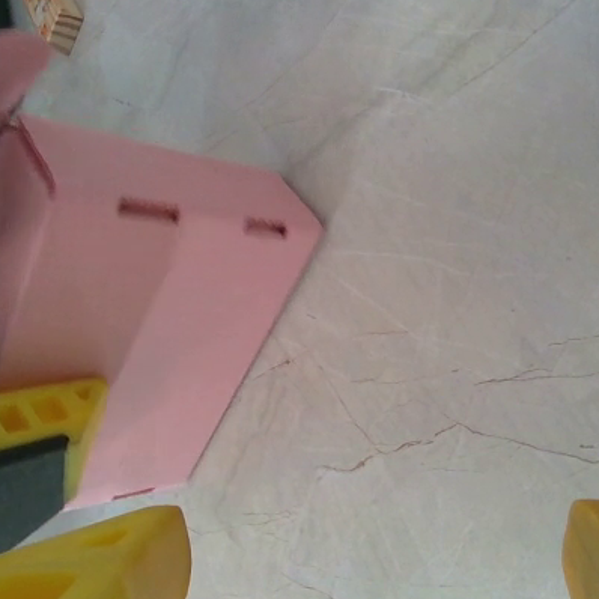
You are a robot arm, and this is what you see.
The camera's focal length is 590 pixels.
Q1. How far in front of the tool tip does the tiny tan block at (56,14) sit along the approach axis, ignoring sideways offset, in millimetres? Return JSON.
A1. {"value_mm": 335}

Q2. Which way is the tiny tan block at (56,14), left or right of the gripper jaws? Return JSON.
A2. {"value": "left"}

